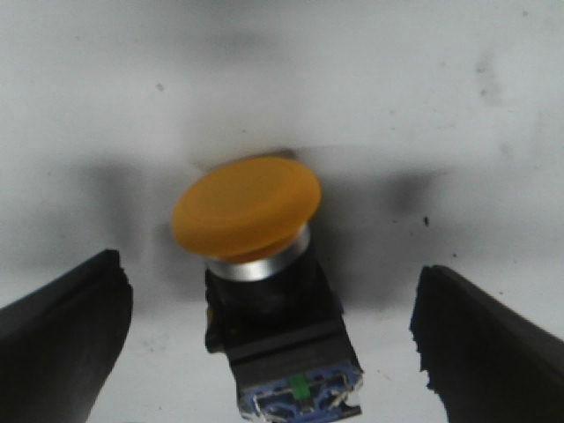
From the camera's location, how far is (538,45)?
0.403 ft

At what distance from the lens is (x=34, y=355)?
7.2cm

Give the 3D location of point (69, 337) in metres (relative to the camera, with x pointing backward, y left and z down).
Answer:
(-0.081, 0.040, 0.027)

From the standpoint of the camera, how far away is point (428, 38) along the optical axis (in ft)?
0.39

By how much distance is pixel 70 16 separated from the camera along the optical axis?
0.11 metres

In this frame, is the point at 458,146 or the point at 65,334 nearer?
the point at 65,334

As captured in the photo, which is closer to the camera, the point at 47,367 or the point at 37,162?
the point at 47,367

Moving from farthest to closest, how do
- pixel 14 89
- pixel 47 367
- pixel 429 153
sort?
pixel 429 153, pixel 14 89, pixel 47 367

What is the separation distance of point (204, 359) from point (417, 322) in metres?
0.08

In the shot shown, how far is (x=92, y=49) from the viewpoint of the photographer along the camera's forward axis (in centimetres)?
11.0

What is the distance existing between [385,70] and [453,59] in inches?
0.76

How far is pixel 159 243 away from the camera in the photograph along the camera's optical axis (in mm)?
132

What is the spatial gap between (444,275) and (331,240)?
4.5 centimetres

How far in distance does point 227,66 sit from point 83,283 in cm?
6.4

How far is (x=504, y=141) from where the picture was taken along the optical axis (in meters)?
0.13

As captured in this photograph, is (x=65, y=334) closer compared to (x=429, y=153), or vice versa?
(x=65, y=334)

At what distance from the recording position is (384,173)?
0.13 meters

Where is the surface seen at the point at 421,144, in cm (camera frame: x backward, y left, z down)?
(-13.0, -4.2, -1.4)

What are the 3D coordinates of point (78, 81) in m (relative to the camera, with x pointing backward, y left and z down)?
(-0.112, 0.052, -0.028)

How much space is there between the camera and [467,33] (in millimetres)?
119

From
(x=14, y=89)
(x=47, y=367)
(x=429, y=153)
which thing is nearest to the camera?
(x=47, y=367)

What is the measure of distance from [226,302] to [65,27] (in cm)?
8.0

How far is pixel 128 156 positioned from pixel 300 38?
0.06m
